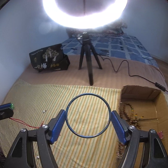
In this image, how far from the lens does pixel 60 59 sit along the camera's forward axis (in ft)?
1.22

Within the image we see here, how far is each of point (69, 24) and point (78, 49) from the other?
41.2 cm

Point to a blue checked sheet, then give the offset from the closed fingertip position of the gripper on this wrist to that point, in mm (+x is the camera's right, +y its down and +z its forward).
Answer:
[125, 50], offset (337, -333, 432)

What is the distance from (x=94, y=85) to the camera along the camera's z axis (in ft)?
1.06

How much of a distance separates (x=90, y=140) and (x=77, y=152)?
51 millimetres

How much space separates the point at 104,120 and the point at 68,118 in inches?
4.52

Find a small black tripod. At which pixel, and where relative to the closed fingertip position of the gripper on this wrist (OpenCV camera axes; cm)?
(90, 67), offset (2.0, -11.0, 17.6)

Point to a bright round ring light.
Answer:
(85, 16)

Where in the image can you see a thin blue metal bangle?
(88, 94)

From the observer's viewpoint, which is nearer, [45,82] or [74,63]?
[45,82]

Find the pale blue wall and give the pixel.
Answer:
[15,38]

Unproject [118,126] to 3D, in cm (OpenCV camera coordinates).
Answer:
(4.0, 4.9, 7.6)

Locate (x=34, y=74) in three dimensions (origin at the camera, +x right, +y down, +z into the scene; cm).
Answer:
(-32.5, -7.1, 45.2)

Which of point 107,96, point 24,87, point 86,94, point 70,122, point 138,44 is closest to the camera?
point 86,94

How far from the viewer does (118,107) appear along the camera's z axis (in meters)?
0.17

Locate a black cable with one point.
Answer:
[128, 68]

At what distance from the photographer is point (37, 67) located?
411 millimetres

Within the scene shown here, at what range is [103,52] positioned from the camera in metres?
0.55

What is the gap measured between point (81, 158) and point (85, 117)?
0.13 metres

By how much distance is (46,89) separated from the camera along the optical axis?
1.104 ft

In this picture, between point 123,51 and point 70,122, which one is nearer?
point 70,122

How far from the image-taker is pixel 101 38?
0.81m

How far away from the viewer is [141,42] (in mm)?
1049
